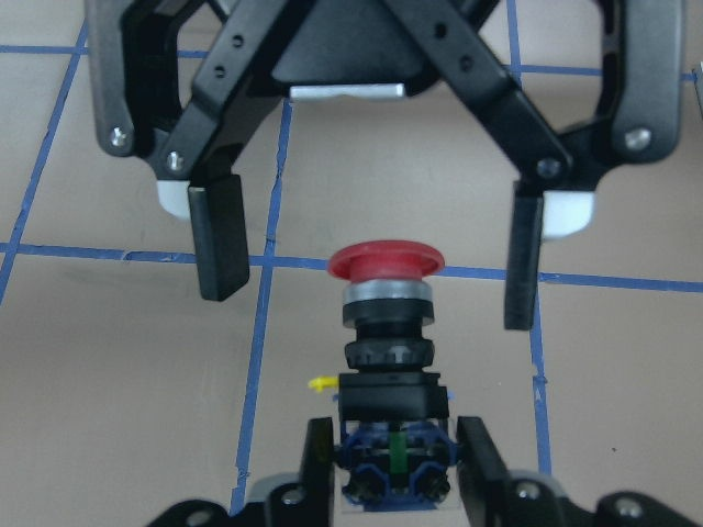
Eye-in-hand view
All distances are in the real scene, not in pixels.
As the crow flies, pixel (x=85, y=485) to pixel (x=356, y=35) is forty-two centimetres.
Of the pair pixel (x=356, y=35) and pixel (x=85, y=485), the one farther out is pixel (x=85, y=485).
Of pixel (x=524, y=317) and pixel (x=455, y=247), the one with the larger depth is pixel (x=455, y=247).
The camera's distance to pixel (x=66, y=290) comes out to forty-six centimetres.
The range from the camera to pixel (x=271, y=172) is fifty centimetres.
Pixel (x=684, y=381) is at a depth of forty-three centimetres.
